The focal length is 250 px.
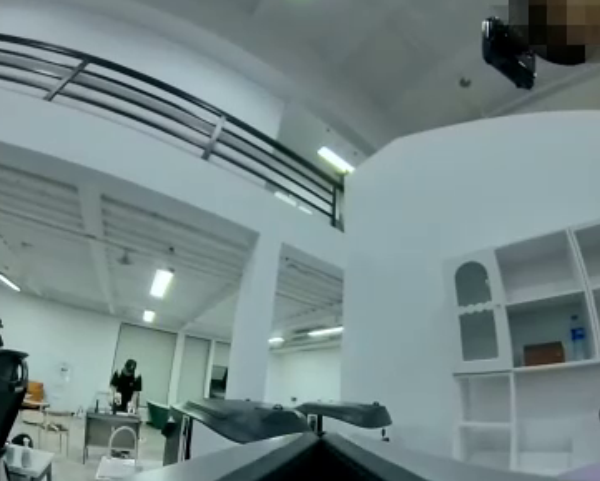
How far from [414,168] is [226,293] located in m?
3.14

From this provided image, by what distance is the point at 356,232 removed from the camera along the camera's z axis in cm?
268.4

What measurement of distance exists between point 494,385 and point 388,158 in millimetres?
2424

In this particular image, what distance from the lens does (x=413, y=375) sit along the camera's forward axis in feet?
4.88

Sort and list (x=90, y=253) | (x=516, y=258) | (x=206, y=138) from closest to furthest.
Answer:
(x=516, y=258) < (x=206, y=138) < (x=90, y=253)

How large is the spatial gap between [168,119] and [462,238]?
8.933ft

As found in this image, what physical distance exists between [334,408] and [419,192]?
1.93 m

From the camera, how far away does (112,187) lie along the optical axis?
173.0 centimetres

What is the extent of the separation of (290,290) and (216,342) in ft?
11.10

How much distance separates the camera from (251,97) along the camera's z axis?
3.35 m

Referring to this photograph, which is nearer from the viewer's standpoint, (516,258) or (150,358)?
(516,258)

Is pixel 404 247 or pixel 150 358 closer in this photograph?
pixel 404 247

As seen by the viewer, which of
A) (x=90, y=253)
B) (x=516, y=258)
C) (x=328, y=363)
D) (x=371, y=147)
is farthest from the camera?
(x=328, y=363)

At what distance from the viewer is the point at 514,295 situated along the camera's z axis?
1148 mm

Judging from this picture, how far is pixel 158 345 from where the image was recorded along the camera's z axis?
5.61 m

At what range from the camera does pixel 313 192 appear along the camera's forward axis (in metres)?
3.05

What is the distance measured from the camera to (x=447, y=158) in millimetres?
2049

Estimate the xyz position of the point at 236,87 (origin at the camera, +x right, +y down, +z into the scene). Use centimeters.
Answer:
(-83.9, -205.4, 325.4)

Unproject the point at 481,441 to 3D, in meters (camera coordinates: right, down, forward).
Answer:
(1.026, 1.075, 0.900)

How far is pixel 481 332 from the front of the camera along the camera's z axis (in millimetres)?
1011

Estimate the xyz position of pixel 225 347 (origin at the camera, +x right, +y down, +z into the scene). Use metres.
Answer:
(-1.951, 2.619, 5.878)

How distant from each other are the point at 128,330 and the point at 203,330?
6.306 feet

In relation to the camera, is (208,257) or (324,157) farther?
(324,157)
